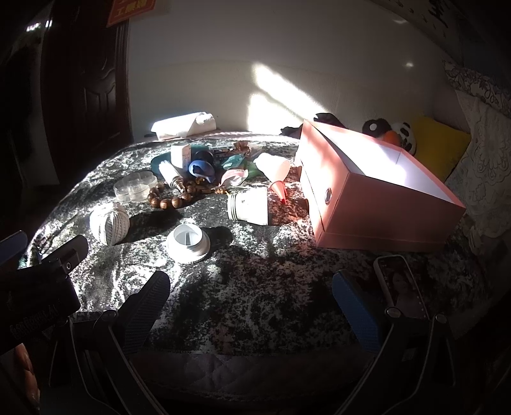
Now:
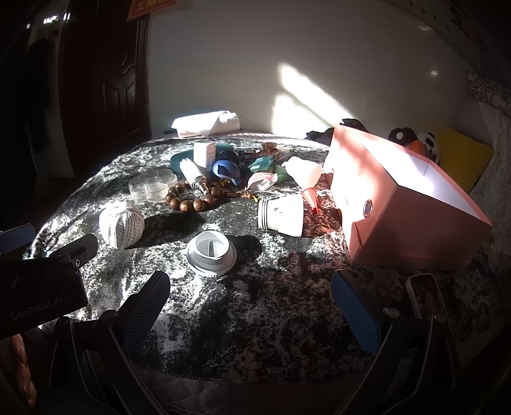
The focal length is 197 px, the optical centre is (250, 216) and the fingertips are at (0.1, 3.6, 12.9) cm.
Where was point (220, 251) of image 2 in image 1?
[195, 241]
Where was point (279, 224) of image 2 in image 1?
[246, 215]
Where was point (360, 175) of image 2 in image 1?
[322, 166]
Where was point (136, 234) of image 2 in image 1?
[123, 231]
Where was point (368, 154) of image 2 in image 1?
[329, 147]
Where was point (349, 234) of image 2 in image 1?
[315, 221]
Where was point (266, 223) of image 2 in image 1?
[235, 215]
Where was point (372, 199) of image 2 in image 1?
[331, 187]
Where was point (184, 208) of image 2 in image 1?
[163, 206]
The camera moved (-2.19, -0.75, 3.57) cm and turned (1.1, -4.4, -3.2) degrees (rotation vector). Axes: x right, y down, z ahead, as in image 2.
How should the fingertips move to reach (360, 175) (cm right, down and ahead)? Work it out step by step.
In image 1: (322, 166)
Lens distortion: too large to triangulate
Estimated depth ≈ 27.7 cm
Right of the camera ≈ 17.7 cm
Down from the camera ≈ -6.7 cm
From the fingertips = (right, down, depth) - fingertips = (17.7, -6.7, 27.7) - (0.1, 3.6, 12.9) = (17.6, -10.3, 14.8) cm
Between the fingers? no
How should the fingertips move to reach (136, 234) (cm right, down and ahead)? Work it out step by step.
In image 1: (123, 231)
Lens distortion: too large to triangulate
Estimated depth ≈ 24.5 cm
Right of the camera ≈ -16.2 cm
Down from the camera ≈ 2.6 cm
From the fingertips = (right, down, depth) - fingertips = (-16.2, 2.6, 24.5) - (0.1, 3.6, 12.9) = (-16.3, -1.0, 11.6) cm
Between the fingers? no
